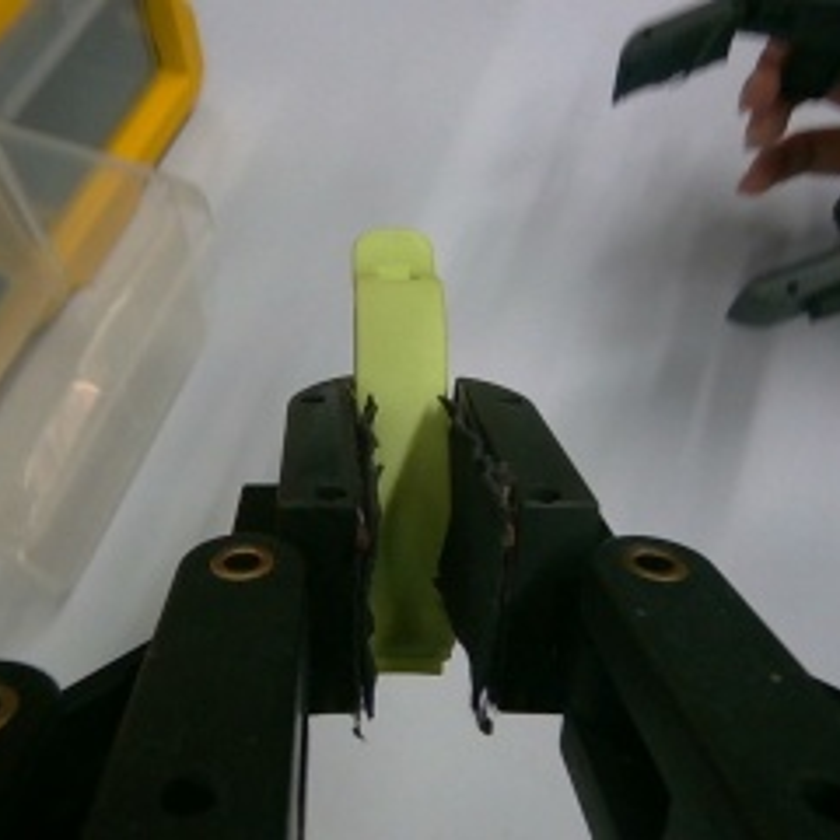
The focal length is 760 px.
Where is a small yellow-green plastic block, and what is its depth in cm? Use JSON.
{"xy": [397, 285], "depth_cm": 9.7}
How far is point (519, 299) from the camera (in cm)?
32.6
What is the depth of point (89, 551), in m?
0.27
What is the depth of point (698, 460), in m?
0.29
